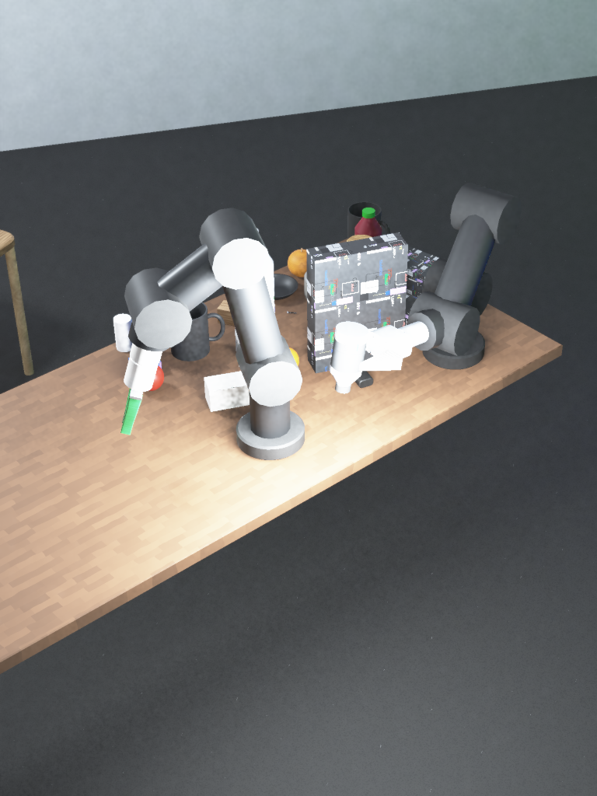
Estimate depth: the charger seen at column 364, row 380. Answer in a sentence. The camera depth at the charger seen at column 364, row 380 is 2.92 meters.
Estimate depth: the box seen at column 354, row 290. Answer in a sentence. The camera depth at the box seen at column 354, row 290 is 2.88 meters.
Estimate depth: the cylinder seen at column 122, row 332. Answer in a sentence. The camera depth at the cylinder seen at column 122, row 332 is 3.02 meters.
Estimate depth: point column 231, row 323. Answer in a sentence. The camera depth at point column 231, row 323 is 3.13 meters.
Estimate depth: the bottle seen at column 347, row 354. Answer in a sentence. The camera depth at the bottle seen at column 347, row 354 is 2.59 meters.
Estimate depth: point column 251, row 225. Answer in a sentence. The camera depth at point column 251, row 225 is 2.49 meters.
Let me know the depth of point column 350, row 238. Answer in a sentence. Measured from the camera, point column 350, row 238 is 3.20 meters away.
